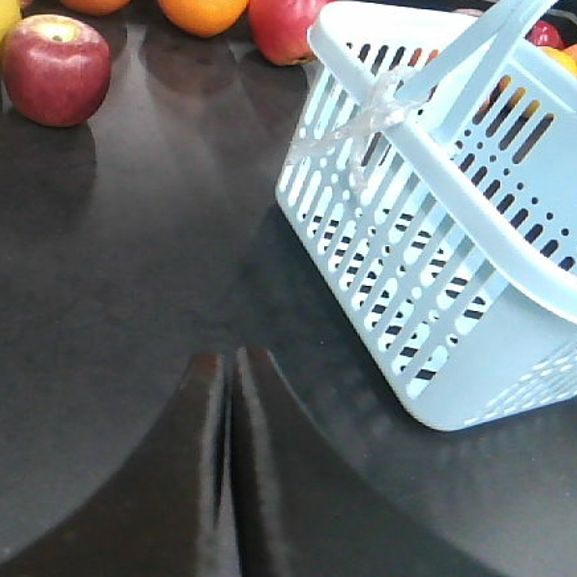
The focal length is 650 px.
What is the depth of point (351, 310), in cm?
43.2
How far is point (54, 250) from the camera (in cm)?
41.8
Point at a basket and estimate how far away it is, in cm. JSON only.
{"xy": [482, 220], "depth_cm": 30.5}
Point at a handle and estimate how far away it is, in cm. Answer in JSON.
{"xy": [500, 28], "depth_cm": 30.4}
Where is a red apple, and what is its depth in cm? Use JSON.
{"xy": [56, 60], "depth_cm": 46.5}
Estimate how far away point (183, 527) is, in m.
0.07
